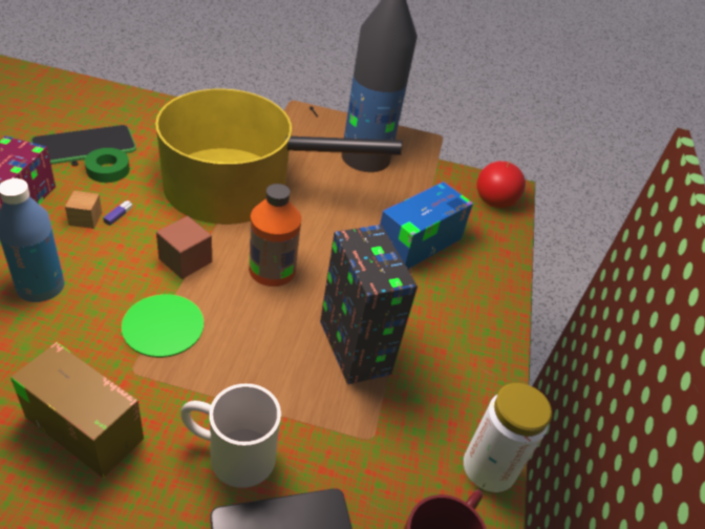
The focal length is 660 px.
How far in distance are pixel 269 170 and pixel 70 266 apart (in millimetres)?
306

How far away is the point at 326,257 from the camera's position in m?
0.98

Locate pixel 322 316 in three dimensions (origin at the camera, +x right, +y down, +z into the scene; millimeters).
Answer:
(-40, 68, 870)

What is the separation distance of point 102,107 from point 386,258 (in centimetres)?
69.9

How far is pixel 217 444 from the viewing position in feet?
2.18

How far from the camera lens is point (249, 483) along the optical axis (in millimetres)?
703

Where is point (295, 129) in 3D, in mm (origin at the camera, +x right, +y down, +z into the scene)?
(-104, -246, 1204)

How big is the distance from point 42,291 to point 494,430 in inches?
22.75

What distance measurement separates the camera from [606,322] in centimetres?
117.2

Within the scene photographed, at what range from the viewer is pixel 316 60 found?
2.67 metres

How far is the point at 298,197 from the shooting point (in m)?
1.07

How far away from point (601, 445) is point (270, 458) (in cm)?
60.1

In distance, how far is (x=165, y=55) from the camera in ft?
8.33

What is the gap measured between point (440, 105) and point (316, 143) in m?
1.67

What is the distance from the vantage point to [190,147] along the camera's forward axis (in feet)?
3.59

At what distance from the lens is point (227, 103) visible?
1069mm

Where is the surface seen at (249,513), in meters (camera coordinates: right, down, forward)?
(-0.107, 0.257, 0.680)

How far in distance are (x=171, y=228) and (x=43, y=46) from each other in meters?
1.97
